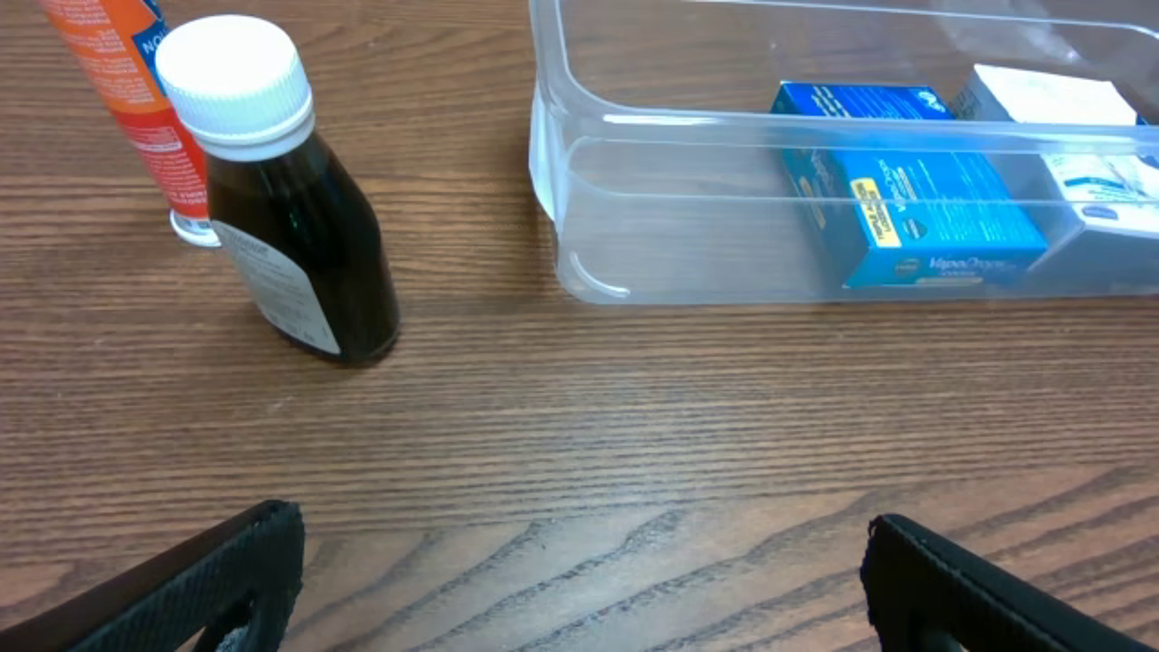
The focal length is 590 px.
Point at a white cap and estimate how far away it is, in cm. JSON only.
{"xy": [230, 73], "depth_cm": 12.7}
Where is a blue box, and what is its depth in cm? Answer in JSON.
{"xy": [911, 236], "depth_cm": 22.6}
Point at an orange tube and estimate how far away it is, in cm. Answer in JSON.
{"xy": [114, 29], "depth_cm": 16.7}
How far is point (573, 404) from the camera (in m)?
0.214
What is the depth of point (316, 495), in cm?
18.7
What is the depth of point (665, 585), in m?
0.183
